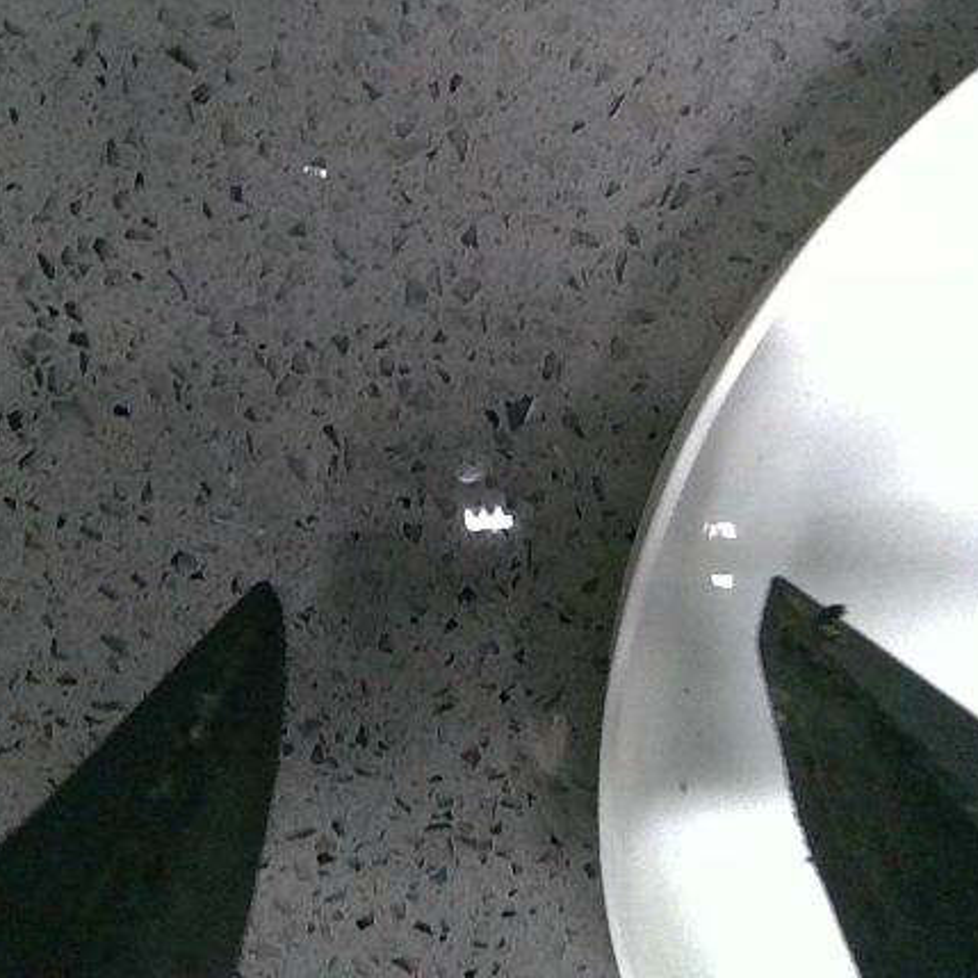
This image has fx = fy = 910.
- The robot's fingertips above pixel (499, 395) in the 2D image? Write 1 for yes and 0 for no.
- 0
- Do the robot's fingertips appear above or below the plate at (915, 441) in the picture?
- below
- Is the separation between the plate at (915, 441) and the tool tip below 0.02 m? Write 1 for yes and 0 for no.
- 0
